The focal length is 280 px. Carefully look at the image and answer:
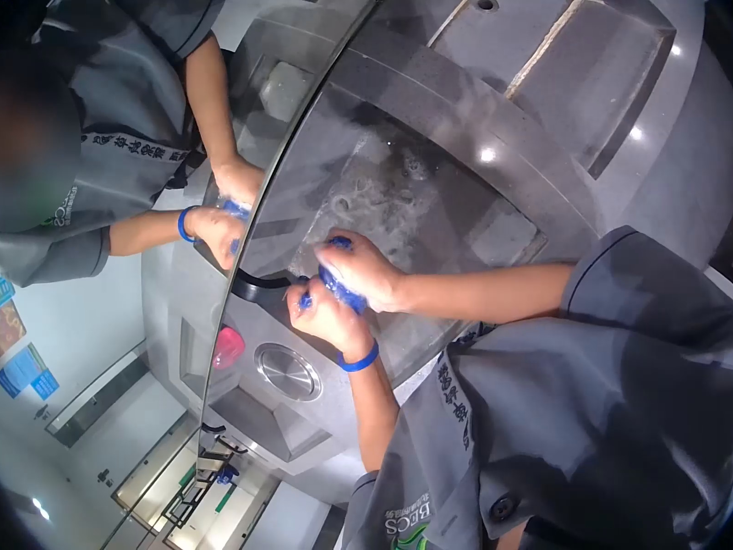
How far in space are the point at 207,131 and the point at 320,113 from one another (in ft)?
0.664

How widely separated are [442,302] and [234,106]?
1.727 feet

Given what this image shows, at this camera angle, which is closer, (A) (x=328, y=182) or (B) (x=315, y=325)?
(B) (x=315, y=325)

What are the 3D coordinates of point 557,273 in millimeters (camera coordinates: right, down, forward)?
(212, -1, 262)

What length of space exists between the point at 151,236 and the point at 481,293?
1.552 ft

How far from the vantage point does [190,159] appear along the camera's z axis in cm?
49.6

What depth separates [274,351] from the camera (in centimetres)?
68.6

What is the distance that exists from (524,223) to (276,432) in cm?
127.1

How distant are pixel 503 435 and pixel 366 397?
203 mm

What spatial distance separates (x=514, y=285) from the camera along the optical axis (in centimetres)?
27.7

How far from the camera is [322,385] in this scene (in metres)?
0.672

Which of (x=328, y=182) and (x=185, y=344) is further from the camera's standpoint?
(x=185, y=344)

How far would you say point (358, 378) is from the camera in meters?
0.340

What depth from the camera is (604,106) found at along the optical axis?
309mm

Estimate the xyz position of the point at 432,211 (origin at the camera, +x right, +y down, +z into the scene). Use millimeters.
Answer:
(143, -138, 594)

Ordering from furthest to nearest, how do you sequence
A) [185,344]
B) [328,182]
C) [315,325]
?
[185,344] → [328,182] → [315,325]

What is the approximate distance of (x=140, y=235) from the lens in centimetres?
34.2

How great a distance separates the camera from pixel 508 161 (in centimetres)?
36.1

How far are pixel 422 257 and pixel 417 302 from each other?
323 mm

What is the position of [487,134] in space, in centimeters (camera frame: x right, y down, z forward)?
(18.0, -21.0, 35.7)

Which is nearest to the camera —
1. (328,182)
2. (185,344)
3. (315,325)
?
(315,325)

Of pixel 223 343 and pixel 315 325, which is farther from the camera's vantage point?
pixel 223 343

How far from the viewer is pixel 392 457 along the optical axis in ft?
0.888
